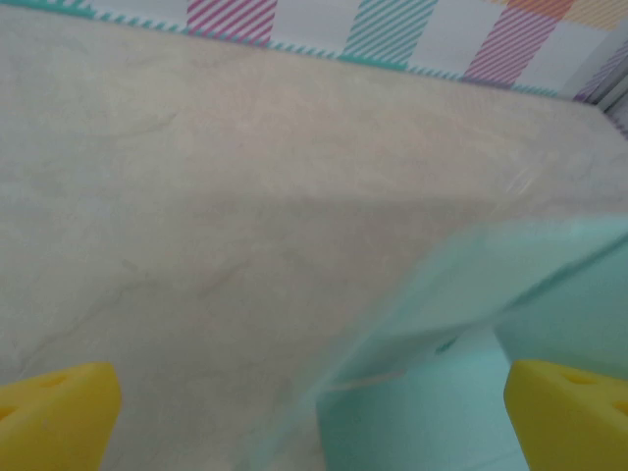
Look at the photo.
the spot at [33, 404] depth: 7.0cm
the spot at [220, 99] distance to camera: 32.5cm
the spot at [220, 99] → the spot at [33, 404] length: 29.6cm
